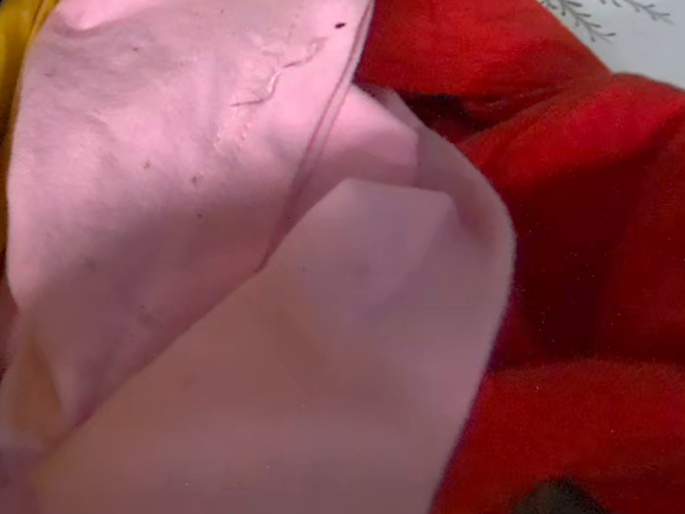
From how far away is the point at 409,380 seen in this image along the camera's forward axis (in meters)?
0.113

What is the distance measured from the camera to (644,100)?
6.26 inches

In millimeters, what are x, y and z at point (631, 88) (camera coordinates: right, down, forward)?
(62, -37, 162)

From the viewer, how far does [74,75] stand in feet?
0.476

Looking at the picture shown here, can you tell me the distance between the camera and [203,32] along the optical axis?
15.5cm

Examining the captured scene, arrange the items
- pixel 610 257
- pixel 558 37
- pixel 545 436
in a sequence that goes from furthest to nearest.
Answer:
pixel 558 37, pixel 610 257, pixel 545 436

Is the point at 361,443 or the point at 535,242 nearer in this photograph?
the point at 361,443

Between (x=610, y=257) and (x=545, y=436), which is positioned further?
(x=610, y=257)

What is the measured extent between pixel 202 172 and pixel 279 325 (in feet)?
0.151

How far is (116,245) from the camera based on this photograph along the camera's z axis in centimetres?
13.9

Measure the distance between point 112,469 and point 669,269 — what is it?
10.3 cm

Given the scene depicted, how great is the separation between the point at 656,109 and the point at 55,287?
0.133 meters

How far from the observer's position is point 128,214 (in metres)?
0.141

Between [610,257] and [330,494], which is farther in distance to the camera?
[610,257]

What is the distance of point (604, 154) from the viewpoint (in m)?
0.164

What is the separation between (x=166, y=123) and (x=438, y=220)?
0.063 m

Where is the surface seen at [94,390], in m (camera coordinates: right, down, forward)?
(-0.050, 0.025, 0.132)

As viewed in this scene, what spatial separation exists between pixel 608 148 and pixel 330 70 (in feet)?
0.207

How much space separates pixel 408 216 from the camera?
0.132 m

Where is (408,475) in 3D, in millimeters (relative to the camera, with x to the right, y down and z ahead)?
(8, 30, 112)

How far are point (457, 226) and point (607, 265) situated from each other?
0.037 meters

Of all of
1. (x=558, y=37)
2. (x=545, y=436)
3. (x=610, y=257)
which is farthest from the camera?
(x=558, y=37)

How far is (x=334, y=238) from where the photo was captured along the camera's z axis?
0.126 m
